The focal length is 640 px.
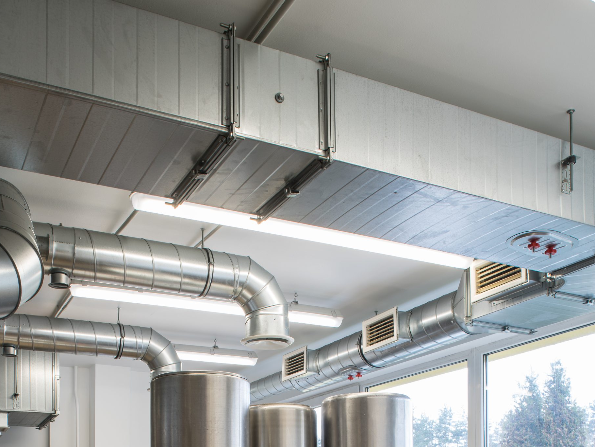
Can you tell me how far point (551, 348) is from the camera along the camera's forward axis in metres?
6.05

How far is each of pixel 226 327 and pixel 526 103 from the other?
16.4 feet

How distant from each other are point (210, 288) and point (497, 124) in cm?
230

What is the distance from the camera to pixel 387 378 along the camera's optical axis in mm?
8396

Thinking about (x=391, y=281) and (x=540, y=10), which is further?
(x=391, y=281)

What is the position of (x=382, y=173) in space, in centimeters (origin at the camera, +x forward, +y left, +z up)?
(295, -39, 23)

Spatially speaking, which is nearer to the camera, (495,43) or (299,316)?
(495,43)

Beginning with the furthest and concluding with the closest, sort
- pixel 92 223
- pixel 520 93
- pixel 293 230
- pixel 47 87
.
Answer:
pixel 92 223
pixel 293 230
pixel 520 93
pixel 47 87

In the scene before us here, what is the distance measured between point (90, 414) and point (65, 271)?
5281mm

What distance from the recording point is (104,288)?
515cm

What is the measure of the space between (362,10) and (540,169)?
1338 mm

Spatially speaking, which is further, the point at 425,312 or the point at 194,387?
the point at 425,312

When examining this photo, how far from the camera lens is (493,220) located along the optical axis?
3448 millimetres

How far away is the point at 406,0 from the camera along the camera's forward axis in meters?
2.70

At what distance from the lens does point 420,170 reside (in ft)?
9.97

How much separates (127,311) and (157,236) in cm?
211

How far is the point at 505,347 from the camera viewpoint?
654 cm

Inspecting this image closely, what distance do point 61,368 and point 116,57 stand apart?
24.1ft

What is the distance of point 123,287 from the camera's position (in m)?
4.73

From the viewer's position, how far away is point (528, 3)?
2.71 meters

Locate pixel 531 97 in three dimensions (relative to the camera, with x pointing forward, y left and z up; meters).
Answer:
(3.35, -1.19, 0.64)

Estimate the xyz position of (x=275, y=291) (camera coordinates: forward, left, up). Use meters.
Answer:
(4.85, 0.17, -0.51)

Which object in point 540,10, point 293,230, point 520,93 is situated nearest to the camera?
point 540,10
